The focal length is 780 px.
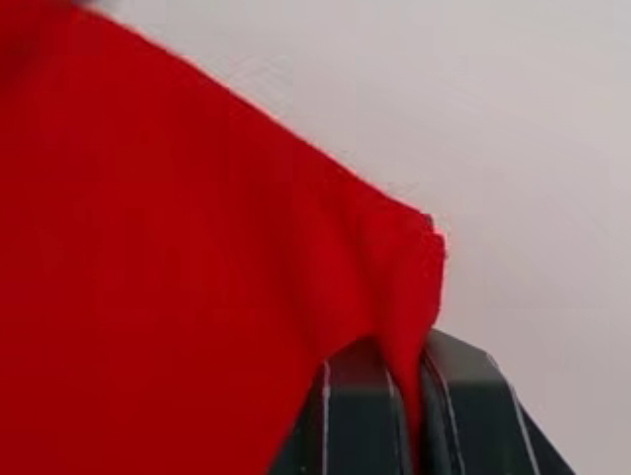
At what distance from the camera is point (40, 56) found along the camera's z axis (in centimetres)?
25.6

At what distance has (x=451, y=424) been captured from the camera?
67 millimetres

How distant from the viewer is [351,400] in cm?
7.1

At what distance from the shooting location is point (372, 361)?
80 mm

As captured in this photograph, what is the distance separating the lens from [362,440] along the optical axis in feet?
0.218

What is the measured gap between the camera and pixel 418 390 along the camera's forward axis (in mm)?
75

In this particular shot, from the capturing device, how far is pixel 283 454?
69 millimetres
